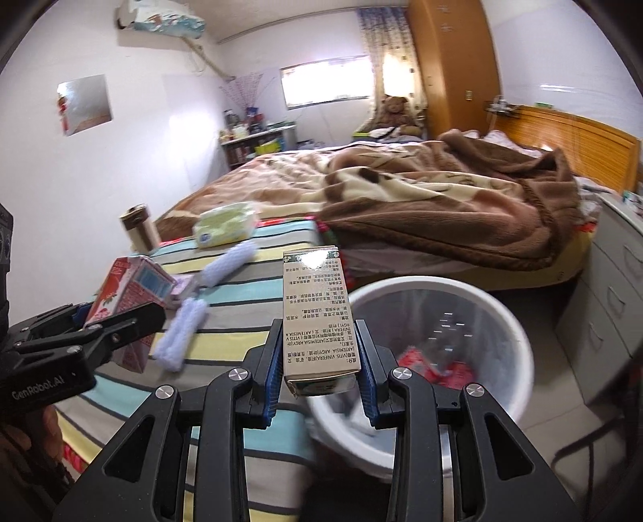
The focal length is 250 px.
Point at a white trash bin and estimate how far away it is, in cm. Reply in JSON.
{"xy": [510, 321], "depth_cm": 20.8}
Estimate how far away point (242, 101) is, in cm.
230.8
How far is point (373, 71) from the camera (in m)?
1.86
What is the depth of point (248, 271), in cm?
40.4
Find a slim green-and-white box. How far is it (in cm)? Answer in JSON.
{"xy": [316, 317], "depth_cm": 10.1}
